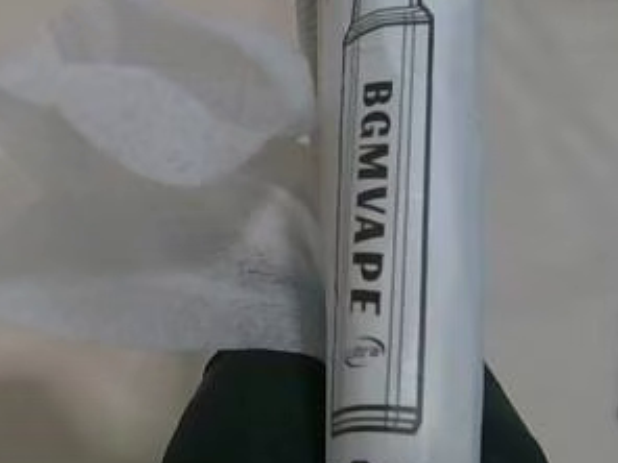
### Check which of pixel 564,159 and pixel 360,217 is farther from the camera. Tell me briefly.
Measured from the camera, the farther of pixel 564,159 and pixel 360,217 is pixel 564,159.

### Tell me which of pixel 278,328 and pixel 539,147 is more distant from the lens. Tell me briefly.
Of pixel 278,328 and pixel 539,147, the more remote from the camera is pixel 539,147.

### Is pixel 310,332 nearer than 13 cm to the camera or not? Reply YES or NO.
YES

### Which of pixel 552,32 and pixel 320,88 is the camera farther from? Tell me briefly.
Between pixel 320,88 and pixel 552,32, the one that lies farther from the camera is pixel 552,32.

